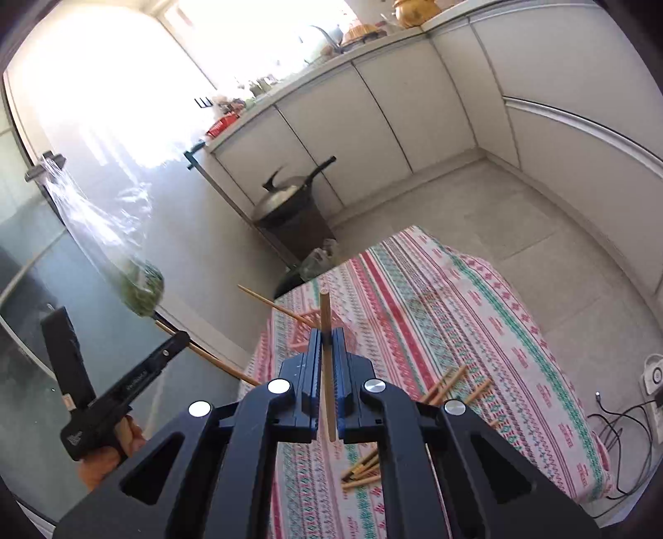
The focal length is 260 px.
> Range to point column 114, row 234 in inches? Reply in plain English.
From where the picture was taken, point column 114, row 234 is about 12.6 in away.
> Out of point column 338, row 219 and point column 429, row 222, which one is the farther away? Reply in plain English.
Given point column 338, row 219 and point column 429, row 222, the farther one from the lens is point column 338, row 219.
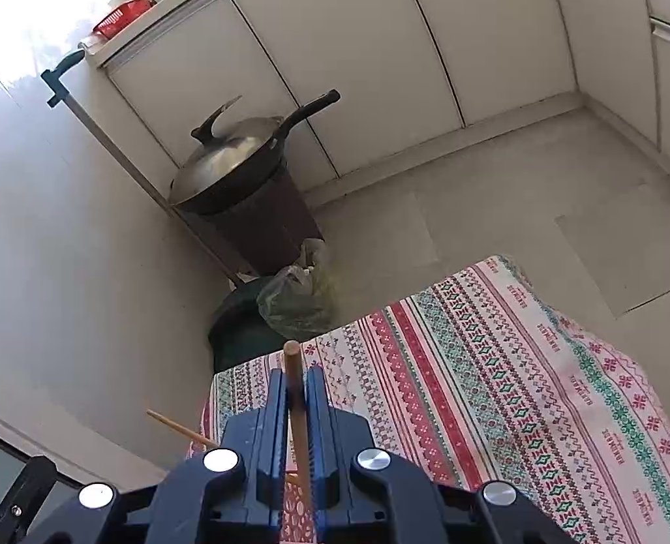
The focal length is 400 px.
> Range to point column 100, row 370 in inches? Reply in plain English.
From where the picture was taken, point column 100, row 370 is about 24.1 in away.
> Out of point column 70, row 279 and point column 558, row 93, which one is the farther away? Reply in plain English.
Given point column 70, row 279 and point column 558, row 93, the farther one from the lens is point column 558, row 93.
